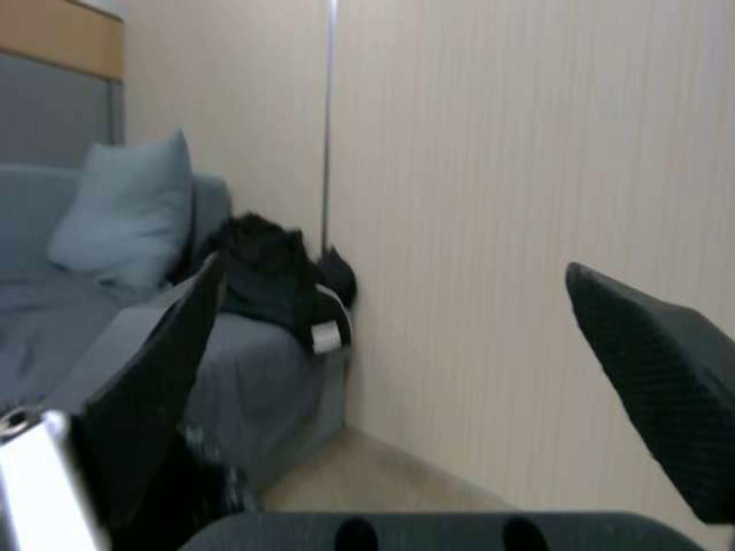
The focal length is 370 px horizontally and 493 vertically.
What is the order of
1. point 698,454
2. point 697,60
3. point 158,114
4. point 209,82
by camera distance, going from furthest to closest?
1. point 158,114
2. point 209,82
3. point 697,60
4. point 698,454

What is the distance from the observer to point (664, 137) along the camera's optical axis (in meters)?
0.681

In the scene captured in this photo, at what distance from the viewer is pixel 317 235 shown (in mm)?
1157

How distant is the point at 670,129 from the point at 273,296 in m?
0.864

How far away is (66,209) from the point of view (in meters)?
1.283

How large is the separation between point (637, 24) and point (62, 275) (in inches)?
59.12

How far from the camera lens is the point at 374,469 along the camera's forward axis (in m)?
0.976

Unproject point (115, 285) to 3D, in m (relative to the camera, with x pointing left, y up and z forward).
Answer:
(0.733, -0.019, 1.075)

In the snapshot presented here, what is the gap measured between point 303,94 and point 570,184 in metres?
0.776

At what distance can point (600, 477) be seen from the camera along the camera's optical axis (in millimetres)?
773

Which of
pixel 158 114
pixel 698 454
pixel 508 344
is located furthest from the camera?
pixel 158 114

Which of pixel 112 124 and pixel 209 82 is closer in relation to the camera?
pixel 209 82

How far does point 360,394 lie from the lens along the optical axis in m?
1.112

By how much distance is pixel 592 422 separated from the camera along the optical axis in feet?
2.544

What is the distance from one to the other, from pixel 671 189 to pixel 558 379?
0.346 meters

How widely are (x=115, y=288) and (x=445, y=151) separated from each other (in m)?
0.934

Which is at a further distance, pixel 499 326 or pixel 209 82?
pixel 209 82

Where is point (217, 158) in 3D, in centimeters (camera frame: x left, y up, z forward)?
(57.2, 33.4, 140.6)

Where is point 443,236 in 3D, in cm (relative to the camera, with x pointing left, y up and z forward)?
(-18.5, 7.6, 93.4)

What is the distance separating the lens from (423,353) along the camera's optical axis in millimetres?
986

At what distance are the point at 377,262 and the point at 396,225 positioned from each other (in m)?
0.098

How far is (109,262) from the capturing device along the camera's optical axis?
3.697 ft

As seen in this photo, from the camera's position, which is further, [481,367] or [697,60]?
[481,367]
